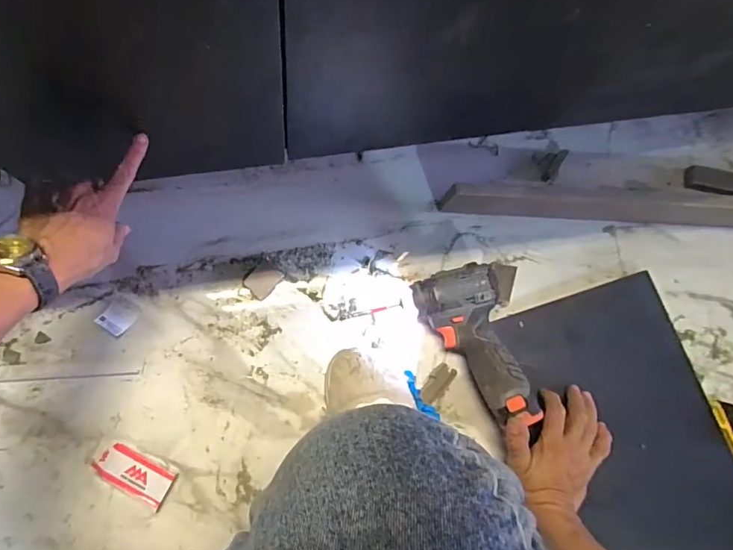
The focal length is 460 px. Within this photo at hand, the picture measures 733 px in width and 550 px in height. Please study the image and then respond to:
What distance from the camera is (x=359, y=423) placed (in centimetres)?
19.7

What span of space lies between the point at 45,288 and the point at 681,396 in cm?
77.0

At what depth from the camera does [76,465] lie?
53.4 centimetres

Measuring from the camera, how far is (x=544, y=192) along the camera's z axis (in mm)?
708

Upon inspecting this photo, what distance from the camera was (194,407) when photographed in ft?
1.89

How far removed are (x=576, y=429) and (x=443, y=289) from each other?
0.23 meters

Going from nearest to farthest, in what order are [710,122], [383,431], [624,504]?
[383,431], [624,504], [710,122]

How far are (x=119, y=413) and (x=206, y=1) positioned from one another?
1.647 ft

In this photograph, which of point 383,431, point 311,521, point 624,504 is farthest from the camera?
point 624,504

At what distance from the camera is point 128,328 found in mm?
580

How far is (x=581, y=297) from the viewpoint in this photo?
2.261ft

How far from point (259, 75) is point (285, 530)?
49.9 centimetres

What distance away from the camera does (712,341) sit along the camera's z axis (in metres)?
0.70

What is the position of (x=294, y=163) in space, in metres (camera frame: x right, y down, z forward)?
(-0.107, -0.162, 0.662)

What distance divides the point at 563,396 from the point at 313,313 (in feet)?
1.10

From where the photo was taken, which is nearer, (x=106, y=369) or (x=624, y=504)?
(x=106, y=369)

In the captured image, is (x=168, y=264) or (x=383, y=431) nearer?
(x=383, y=431)

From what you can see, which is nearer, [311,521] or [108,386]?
[311,521]

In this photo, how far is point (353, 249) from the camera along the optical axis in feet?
2.14

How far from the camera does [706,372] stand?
2.246 ft

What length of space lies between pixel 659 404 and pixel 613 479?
4.74 inches

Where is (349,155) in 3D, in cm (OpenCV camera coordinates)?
(-2.8, -17.4, 67.5)

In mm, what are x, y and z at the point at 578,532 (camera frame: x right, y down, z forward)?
(221, 274, 522)
